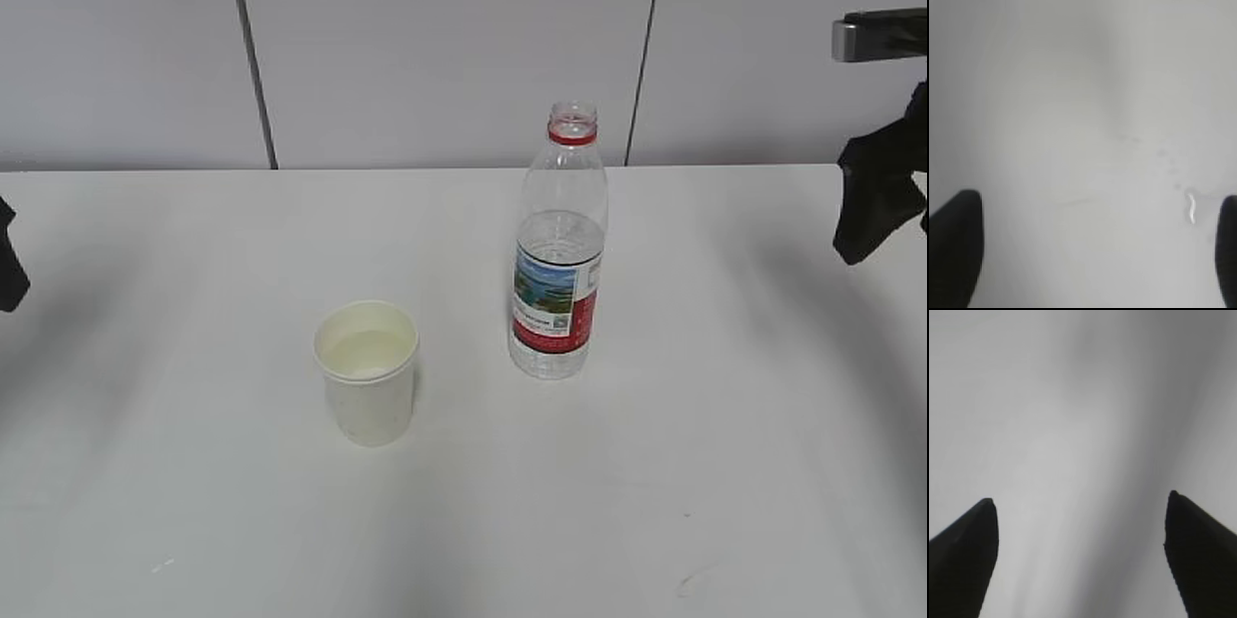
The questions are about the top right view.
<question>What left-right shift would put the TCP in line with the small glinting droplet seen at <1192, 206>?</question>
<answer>From here, 2.3 inches right.</answer>
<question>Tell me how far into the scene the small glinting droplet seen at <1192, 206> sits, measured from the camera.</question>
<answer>Depth: 10.9 inches.</answer>
